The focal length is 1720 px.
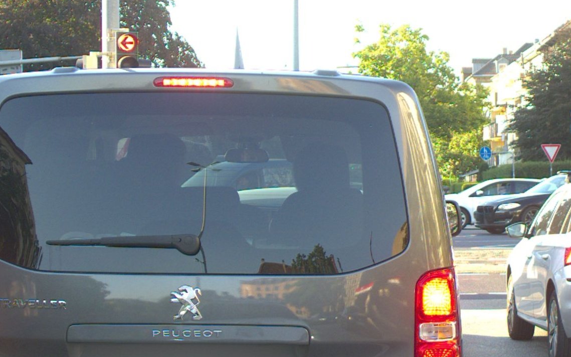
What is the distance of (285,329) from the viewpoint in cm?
546

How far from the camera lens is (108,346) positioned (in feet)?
18.1

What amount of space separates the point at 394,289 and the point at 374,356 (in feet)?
0.74

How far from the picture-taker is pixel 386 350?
5.53 meters

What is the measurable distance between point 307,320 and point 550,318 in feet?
31.5

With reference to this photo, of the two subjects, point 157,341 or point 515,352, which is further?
point 515,352

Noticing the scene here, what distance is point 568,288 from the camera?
1322cm

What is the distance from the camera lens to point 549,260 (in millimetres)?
14624

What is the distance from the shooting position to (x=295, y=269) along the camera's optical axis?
546 centimetres

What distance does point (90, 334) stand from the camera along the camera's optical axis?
18.0 ft

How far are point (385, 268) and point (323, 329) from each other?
28 cm

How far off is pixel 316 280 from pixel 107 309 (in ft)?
2.27

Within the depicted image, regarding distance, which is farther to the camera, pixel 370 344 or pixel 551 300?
pixel 551 300

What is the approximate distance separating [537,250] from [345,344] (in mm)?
10241

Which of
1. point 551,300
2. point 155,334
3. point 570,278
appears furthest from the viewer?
point 551,300

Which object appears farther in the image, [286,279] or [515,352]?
[515,352]

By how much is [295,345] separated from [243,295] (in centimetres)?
23

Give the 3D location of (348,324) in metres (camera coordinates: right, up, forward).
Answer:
(0.20, -0.46, 5.49)

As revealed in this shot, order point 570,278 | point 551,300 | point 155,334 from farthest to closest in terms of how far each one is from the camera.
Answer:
point 551,300
point 570,278
point 155,334

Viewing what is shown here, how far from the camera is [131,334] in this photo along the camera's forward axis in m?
5.51

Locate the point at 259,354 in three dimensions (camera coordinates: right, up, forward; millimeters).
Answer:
(-82, -556, 5466)

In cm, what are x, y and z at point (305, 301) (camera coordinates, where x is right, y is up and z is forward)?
(6, -39, 551)

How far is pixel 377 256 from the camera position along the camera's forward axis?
5623mm
